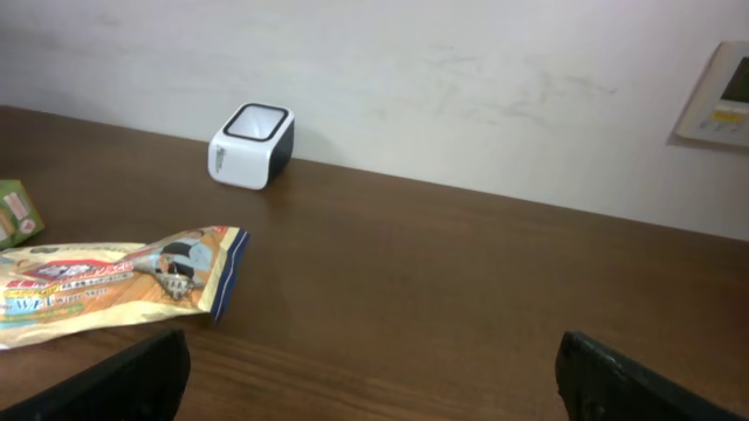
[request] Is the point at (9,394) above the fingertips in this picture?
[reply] no
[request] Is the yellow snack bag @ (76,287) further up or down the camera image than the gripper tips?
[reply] up
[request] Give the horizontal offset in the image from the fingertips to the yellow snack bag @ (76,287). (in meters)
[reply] 0.228 m left
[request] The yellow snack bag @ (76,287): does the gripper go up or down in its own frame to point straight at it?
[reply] down
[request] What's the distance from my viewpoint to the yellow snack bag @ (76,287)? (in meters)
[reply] 0.290 m
